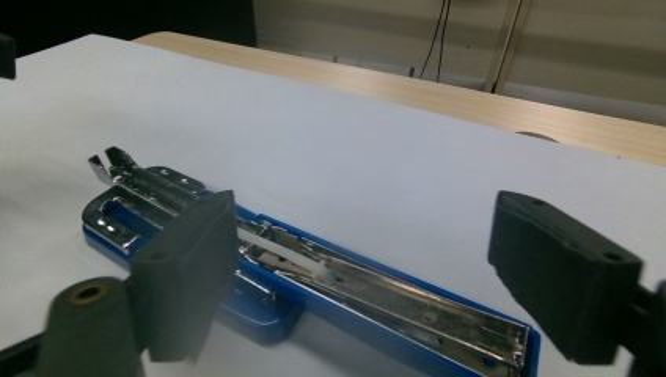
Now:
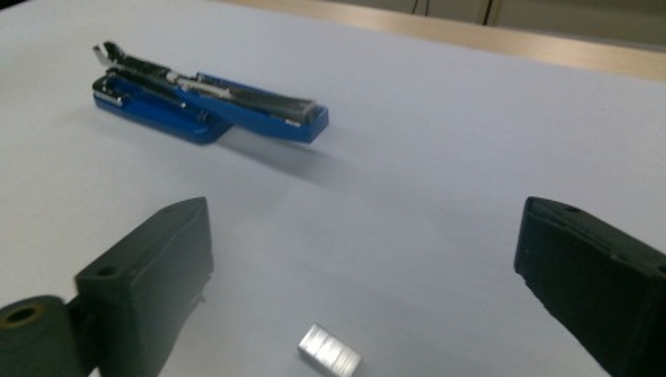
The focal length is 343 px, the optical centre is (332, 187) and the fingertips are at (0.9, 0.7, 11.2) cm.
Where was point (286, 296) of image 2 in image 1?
out of view
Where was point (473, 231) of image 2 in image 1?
out of view
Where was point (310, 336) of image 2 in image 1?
out of view
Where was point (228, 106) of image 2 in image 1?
[328, 301]
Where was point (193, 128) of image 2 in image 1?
[261, 318]
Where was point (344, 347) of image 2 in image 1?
out of view
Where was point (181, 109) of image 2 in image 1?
[238, 279]
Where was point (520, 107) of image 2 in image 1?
out of view
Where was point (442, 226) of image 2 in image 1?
out of view
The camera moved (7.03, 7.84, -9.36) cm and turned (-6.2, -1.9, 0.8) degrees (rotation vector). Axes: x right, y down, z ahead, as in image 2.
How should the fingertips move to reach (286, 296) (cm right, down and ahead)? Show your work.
Same point in image 1: out of view, so can't triangulate
Estimated depth ≈ 16.3 cm
Right of the camera = (x - centre x) * depth / focal length = (286 - 332) * 16.3 / 343 = -2.2 cm
Down from the camera = (y - centre y) * depth / focal length = (296 - 187) * 16.3 / 343 = 5.2 cm
Offset = (right, down, depth) - fingertips = (-2.2, 5.2, 16.3) - (0.9, 0.7, 11.2) = (-3.1, 4.5, 5.1) cm
Between the fingers? no
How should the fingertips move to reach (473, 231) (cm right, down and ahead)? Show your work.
Same point in image 1: out of view, so can't triangulate
Estimated depth ≈ 17.9 cm
Right of the camera = (x - centre x) * depth / focal length = (473 - 332) * 17.9 / 343 = 7.4 cm
Down from the camera = (y - centre y) * depth / focal length = (231 - 187) * 17.9 / 343 = 2.3 cm
Offset = (right, down, depth) - fingertips = (7.4, 2.3, 17.9) - (0.9, 0.7, 11.2) = (6.5, 1.6, 6.7) cm
Between the fingers? no
